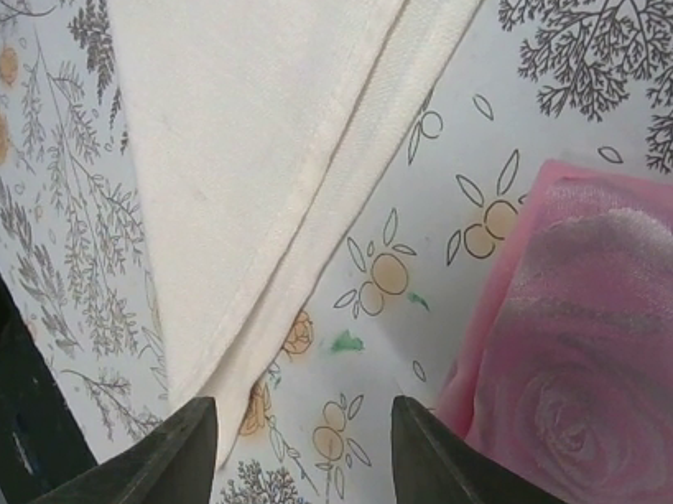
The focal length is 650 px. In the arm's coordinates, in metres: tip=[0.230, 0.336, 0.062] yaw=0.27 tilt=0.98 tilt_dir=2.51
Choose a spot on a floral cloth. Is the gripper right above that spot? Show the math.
Floral cloth: pixel (663, 53)
Where the gripper would land: (414, 377)
Error right in the picture ~ 0.059 m
Error up in the picture ~ 0.077 m
Picture right, in the arm's axes = (cos(yaw), sin(yaw)) = (cos(0.27), sin(0.27)) = (0.964, 0.267)
Picture up, in the arm's axes = (-sin(yaw), cos(yaw)) = (-0.267, 0.964)
Move = error right * picture right + error up * picture up = 0.059 * (0.964, 0.267) + 0.077 * (-0.267, 0.964) = (0.036, 0.090) m
Goal = tip + move = (0.230, 0.336) + (0.036, 0.090) = (0.266, 0.426) m
Length of the move = sqrt(0.036**2 + 0.090**2) = 0.097 m
Lined up (within 0.02 m)? 0.097 >= 0.02, so no
